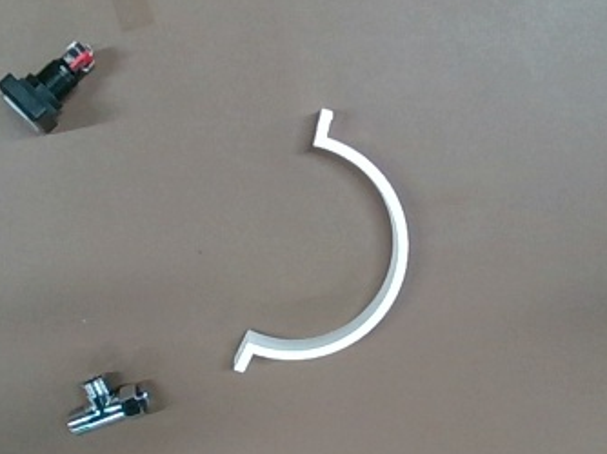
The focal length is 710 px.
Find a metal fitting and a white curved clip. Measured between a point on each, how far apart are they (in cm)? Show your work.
Metal fitting: pixel (106, 409), depth ≈ 51.8 cm
White curved clip: pixel (257, 345), depth ≈ 50.7 cm
Gap in the image plane ≈ 12.1 cm
Depth gap = 51.8 − 50.7 = 1.1 cm
Distance = √(gap in the image plane² + depth gap²) = √(12.1² + 1.1²) = 12.1 cm
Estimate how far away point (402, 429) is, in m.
0.541
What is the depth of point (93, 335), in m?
0.523
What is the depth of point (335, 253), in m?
0.513
